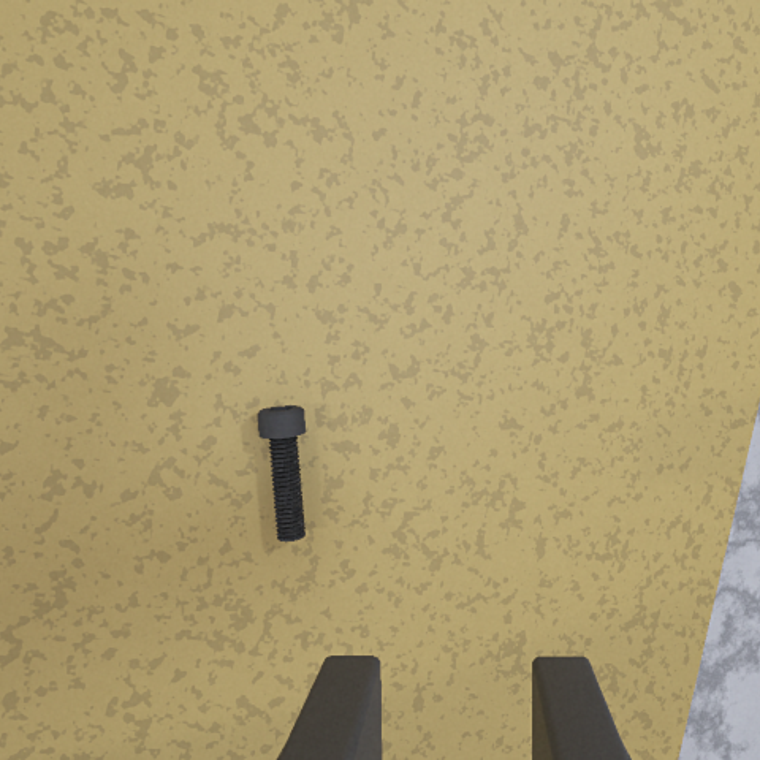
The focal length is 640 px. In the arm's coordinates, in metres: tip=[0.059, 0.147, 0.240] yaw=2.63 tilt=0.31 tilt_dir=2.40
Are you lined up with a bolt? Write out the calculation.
Bolt: at (285, 466)
Going straight down, the gripper lands at: (341, 474)
Error right in the image ≈ -0.023 m
Error up in the image ≈ 0.009 m
Image right, in the arm's axes = (cos(yaw), sin(yaw)) = (cos(2.63), sin(2.63)) = (-0.872, 0.490)
Image up, in the arm's axes = (-sin(yaw), cos(yaw)) = (-0.490, -0.872)
Move = error right × image right + error up × image up = -0.023 × (-0.872, 0.490) + 0.009 × (-0.490, -0.872) = (0.016, -0.019) m
Target = tip + move = (0.059, 0.147) + (0.016, -0.019) = (0.075, 0.128) m
Distance to move = √(0.016² + (-0.019)²) = 0.025 m
Lined up (within 0.02 m)? 0.025 ≥ 0.02, so no
